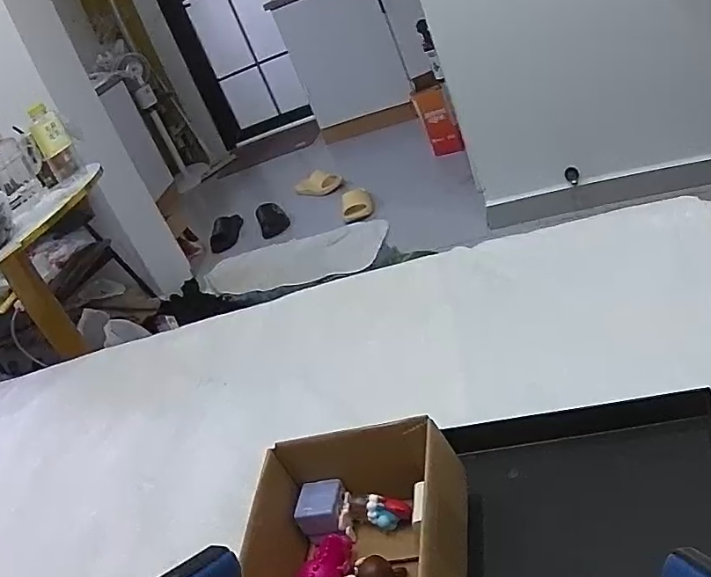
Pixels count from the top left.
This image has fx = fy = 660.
**Question:** Tell me how much more distant the spot at x=392, y=333 is than the spot at x=126, y=547. Round it.
**Answer:** 13 cm

**Question:** Depth reading at the spot at x=401, y=354? Round it.
**Answer:** 78 cm

**Question:** Which is the closer of the two, the spot at x=86, y=574 or the spot at x=61, y=93?
**Answer:** The spot at x=86, y=574

**Question:** Compute the depth of the spot at x=363, y=126 in camera coordinates. Round it.
**Answer:** 302 cm

**Question:** Estimate the real-world distance between the spot at x=363, y=126 and the spot at x=354, y=106. Round it.
**Answer:** 10 cm

**Question:** Report the point-to-point distance between the spot at x=61, y=93 and the spot at x=126, y=547. Round it.
**Answer:** 165 cm

**Question:** Can you estimate how far the spot at x=401, y=354 is from the spot at x=86, y=574? Round it.
**Answer:** 46 cm

**Question:** Compute the depth of the spot at x=354, y=106 in camera coordinates. Round it.
**Answer:** 299 cm

